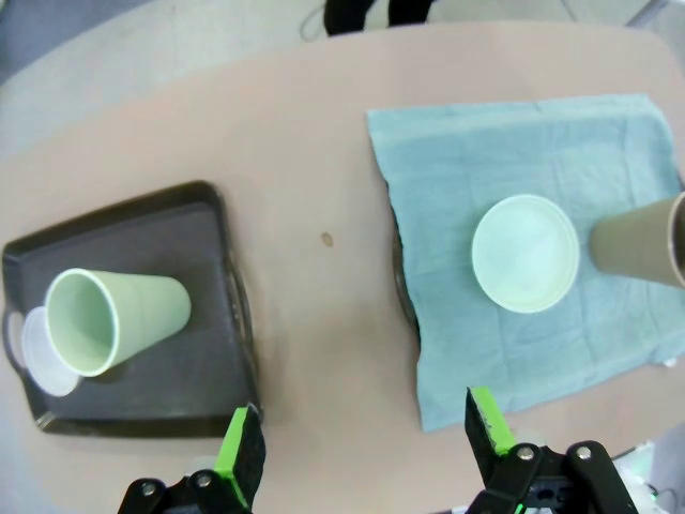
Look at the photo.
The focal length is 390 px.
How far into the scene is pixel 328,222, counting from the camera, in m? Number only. 0.417
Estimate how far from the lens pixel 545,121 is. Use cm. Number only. 40.3
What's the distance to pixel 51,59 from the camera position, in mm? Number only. 1167
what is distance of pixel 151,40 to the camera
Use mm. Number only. 1191
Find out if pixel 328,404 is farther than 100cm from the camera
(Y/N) N
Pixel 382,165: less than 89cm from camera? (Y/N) Y
